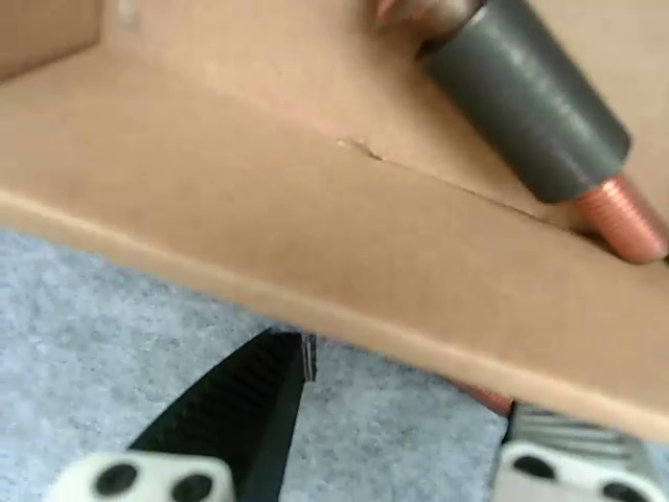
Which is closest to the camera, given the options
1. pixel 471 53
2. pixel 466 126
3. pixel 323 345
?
pixel 471 53

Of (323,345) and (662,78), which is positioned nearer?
(662,78)

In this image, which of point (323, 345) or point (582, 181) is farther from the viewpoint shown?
point (323, 345)

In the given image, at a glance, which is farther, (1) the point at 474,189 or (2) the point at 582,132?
(1) the point at 474,189

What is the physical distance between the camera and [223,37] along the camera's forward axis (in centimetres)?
9.3

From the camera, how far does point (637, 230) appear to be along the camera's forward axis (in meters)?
0.092

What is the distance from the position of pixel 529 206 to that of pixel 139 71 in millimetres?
86

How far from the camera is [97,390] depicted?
140mm

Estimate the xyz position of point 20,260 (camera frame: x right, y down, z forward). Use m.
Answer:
(-0.079, 0.002, 0.119)

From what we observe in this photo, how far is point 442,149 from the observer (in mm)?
100

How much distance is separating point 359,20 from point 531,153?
0.041 metres

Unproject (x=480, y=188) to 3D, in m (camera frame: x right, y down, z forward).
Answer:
(0.032, -0.014, 0.104)

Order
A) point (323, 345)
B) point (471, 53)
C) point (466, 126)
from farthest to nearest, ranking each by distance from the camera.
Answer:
point (323, 345)
point (466, 126)
point (471, 53)

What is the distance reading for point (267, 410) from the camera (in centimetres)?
9.6

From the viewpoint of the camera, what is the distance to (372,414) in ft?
0.424

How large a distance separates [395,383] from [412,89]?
72 mm

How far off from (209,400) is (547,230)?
3.08 inches

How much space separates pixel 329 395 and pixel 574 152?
0.276 feet

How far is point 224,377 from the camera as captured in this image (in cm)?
10.2

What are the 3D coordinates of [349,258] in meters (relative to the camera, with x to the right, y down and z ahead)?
(0.002, 0.001, 0.065)

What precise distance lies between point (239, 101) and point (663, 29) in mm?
81

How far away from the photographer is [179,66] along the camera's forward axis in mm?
98

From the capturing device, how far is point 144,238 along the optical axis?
54mm
